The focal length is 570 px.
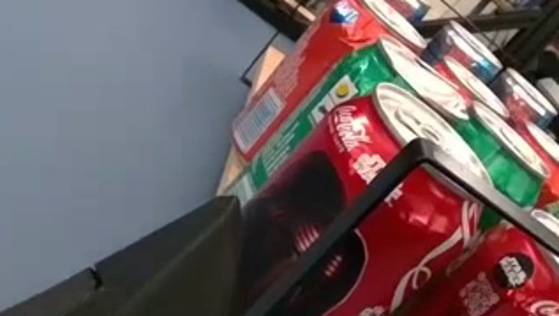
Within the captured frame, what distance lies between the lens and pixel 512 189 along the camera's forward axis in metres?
0.258

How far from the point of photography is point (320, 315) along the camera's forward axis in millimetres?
195

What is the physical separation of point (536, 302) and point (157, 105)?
32.1 centimetres

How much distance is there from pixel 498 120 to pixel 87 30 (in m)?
0.320

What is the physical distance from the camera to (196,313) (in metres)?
0.088

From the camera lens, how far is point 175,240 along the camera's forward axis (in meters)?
0.088

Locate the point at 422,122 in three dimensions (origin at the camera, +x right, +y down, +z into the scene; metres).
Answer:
(0.050, -0.012, 0.195)

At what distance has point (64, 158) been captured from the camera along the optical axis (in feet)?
1.107

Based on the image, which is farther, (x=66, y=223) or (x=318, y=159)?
(x=66, y=223)

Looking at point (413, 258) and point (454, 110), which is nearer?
point (413, 258)

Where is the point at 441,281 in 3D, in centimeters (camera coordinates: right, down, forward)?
(6.0, 4.5, 20.7)

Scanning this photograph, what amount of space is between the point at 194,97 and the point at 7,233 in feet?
0.737

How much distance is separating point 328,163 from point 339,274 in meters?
0.036

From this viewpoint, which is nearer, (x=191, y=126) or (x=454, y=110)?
(x=454, y=110)

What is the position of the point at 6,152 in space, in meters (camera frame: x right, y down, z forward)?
(-0.140, -0.003, 0.316)

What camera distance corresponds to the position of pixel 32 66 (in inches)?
15.05

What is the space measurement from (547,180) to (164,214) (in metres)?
0.219

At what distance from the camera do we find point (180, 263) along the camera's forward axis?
8.2 cm

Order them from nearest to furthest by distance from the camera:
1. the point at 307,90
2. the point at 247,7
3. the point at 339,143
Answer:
the point at 339,143 → the point at 307,90 → the point at 247,7

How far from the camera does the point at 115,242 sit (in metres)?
0.315

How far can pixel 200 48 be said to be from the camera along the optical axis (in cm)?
55.7

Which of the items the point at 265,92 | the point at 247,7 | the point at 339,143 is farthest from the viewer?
the point at 247,7

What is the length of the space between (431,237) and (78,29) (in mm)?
359
